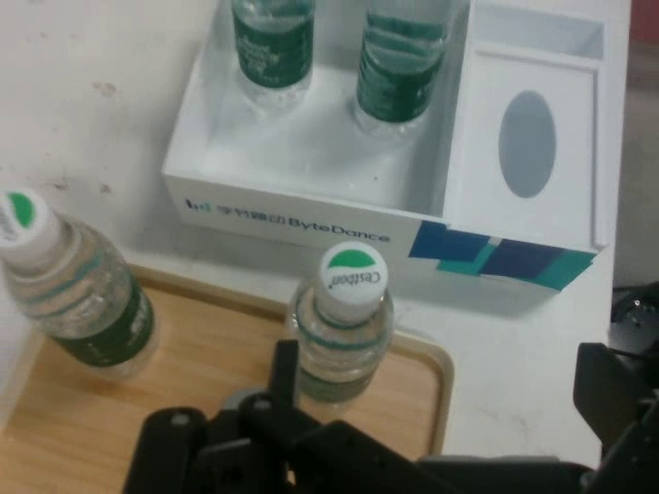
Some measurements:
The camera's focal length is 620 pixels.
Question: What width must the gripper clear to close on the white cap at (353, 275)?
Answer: ~0.031 meters

